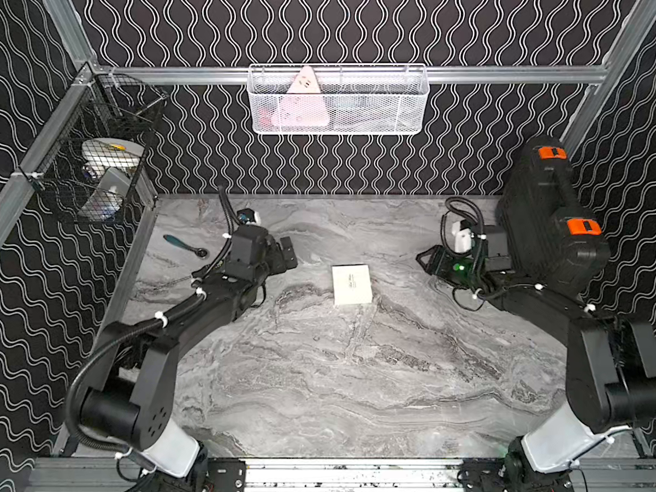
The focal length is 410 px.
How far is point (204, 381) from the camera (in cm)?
88.5
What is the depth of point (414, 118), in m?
0.911
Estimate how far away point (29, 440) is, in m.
0.771
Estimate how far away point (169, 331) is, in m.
0.508
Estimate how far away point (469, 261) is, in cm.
82.0
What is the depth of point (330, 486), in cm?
76.5
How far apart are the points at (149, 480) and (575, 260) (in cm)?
89.7
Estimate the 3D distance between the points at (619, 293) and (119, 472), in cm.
109.4
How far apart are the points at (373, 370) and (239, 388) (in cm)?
29.3
